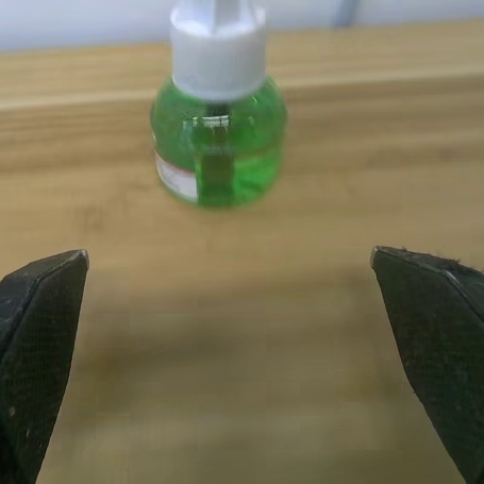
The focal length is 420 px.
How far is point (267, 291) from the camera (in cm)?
11.6
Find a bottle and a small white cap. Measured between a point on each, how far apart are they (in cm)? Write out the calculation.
Bottle: pixel (217, 114), depth ≈ 12.6 cm
Small white cap: pixel (217, 20), depth ≈ 11.3 cm
Offset across the image ≈ 2.2 cm
Depth offset = 12.6 − 11.3 = 1.3 cm
Straight-line distance = √(offset across the image² + depth offset²) = √(2.2² + 1.3²) = 2.6 cm
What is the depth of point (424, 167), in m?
0.149
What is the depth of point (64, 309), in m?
0.083
